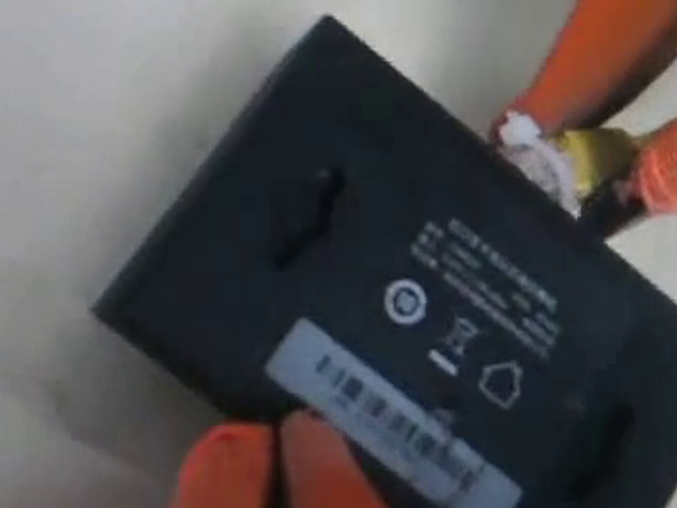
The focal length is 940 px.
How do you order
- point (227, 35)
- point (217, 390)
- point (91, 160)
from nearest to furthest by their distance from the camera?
point (217, 390) < point (91, 160) < point (227, 35)

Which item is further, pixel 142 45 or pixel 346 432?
pixel 142 45

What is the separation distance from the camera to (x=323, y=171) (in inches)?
5.14

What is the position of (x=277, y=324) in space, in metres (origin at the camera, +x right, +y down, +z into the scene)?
(-0.008, 0.009, 0.125)

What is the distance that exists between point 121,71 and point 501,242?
2.70 inches

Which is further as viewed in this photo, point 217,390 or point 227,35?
point 227,35

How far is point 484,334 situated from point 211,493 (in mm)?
54

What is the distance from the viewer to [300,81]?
0.435ft

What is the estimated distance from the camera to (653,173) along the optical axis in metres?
0.164

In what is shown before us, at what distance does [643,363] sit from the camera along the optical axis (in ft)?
0.468

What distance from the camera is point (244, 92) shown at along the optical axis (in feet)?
0.548

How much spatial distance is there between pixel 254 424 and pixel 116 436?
0.101 feet

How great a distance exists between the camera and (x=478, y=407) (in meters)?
0.132

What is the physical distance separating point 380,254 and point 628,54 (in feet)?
0.182

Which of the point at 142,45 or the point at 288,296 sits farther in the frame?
the point at 142,45

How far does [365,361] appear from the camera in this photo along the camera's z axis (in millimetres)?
127

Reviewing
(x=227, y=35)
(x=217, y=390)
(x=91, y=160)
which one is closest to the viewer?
(x=217, y=390)

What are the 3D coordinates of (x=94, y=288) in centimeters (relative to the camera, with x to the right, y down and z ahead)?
(-3.7, 0.5, 14.1)

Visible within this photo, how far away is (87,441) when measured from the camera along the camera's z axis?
5.24 inches

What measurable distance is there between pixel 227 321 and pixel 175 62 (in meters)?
0.059

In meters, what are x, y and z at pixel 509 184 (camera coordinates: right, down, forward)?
(0.025, -0.010, 0.140)

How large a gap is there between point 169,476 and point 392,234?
0.048 metres

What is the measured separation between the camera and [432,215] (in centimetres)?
13.5
